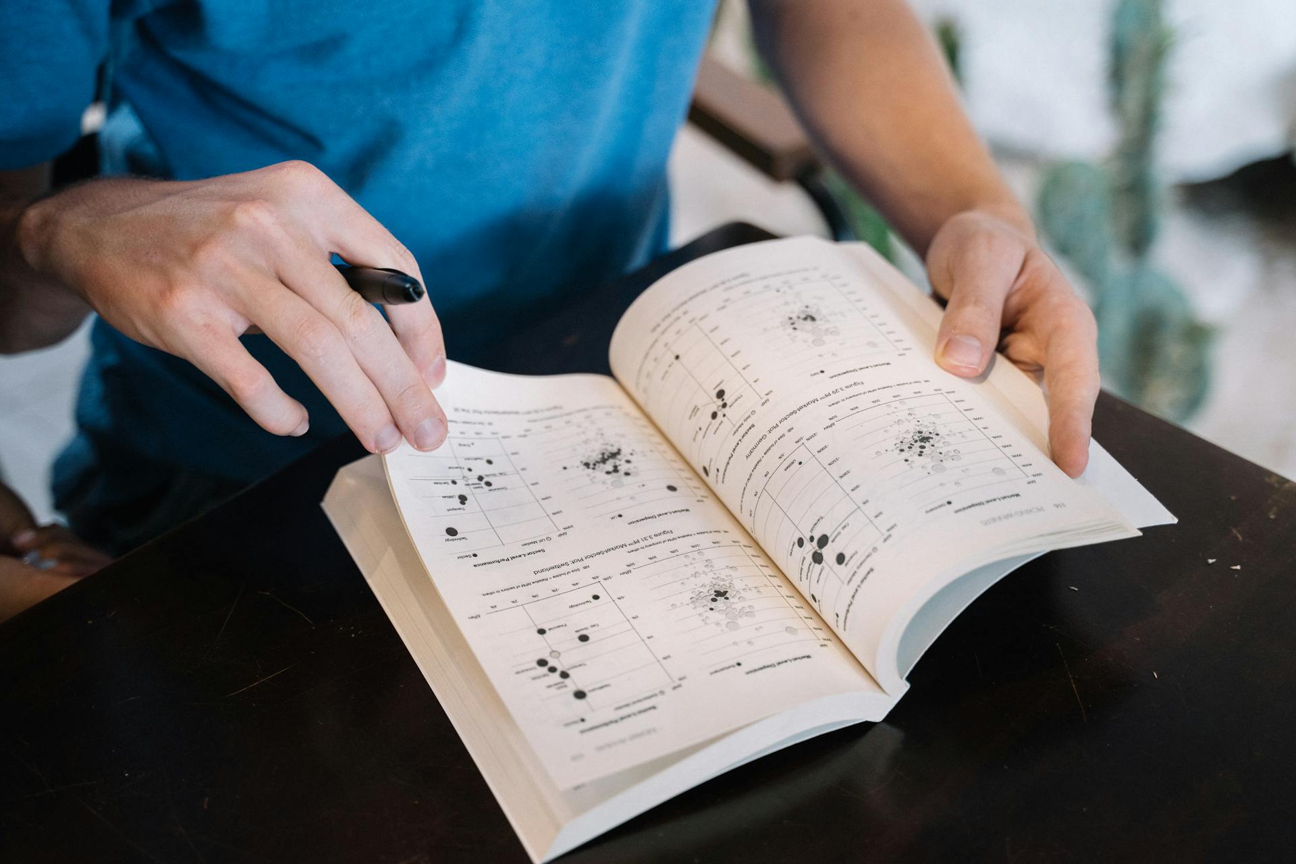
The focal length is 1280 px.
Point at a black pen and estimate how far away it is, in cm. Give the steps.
Position in the image: (383, 284)
Edges: (333, 264), (422, 294)
Span in pixels = √((422 - 333)² + (294 - 264)²) = 94 px
Real span ≈ 4.0 cm
Depth = focal length × real span / span in pixels = 1280 × 4.0 / 94 = 54.5 cm
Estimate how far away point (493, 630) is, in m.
0.518
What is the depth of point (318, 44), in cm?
68.8
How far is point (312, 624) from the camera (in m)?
0.557
